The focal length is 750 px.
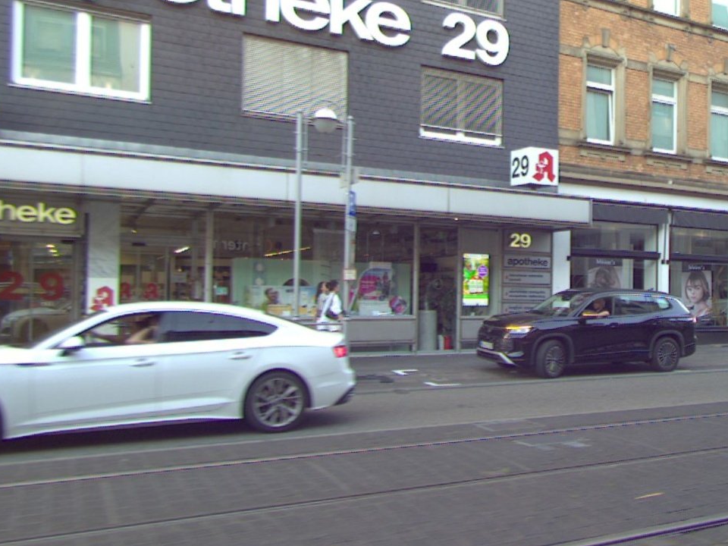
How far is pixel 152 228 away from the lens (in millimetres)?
17314

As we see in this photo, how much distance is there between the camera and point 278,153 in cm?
1617

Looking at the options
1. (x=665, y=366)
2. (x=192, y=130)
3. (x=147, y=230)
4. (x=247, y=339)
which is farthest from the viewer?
(x=147, y=230)

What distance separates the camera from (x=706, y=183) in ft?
66.4

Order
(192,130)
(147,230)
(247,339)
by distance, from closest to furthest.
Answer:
(247,339)
(192,130)
(147,230)

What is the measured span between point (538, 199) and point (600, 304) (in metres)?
3.19

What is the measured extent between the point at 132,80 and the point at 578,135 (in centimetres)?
1048

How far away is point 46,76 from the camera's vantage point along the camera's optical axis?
48.8 feet

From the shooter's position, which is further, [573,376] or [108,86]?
[108,86]

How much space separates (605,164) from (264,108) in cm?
892

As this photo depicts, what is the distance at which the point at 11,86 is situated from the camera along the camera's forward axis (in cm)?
1461

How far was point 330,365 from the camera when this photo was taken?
8612 millimetres

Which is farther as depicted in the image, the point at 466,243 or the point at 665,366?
the point at 466,243

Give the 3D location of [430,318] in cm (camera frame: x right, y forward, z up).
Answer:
(162, 1795, -106)

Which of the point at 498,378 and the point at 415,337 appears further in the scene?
the point at 415,337

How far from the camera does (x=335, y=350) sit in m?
8.67

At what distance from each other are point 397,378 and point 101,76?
7.95 metres

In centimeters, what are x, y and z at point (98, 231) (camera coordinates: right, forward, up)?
(-483, 1513, 73)

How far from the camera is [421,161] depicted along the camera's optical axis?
17.2m

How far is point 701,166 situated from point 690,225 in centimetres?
178

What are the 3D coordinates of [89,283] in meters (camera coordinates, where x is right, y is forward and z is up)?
(-4.95, 15.05, -0.19)

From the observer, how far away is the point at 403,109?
1721 cm

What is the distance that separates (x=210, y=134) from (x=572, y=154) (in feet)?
29.3
